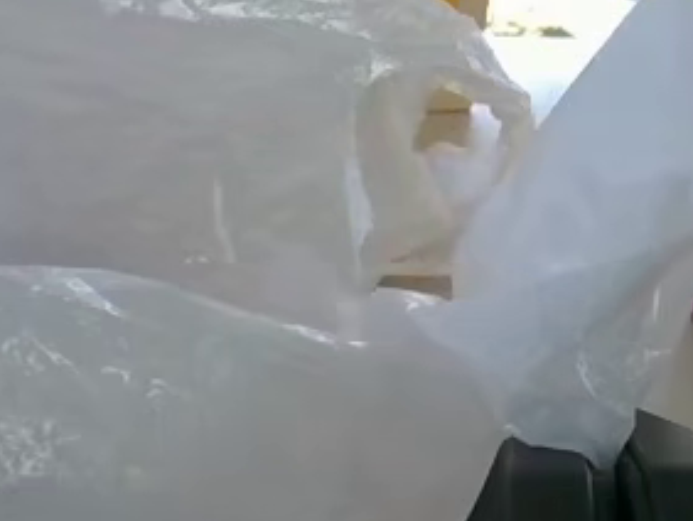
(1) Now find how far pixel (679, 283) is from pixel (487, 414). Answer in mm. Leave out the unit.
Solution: 23
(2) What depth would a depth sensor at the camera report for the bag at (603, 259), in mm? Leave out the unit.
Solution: 90
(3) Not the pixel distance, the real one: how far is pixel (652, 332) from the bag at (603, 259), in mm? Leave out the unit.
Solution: 9
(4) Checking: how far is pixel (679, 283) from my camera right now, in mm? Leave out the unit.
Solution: 90
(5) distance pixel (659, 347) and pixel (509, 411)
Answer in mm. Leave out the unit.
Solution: 16
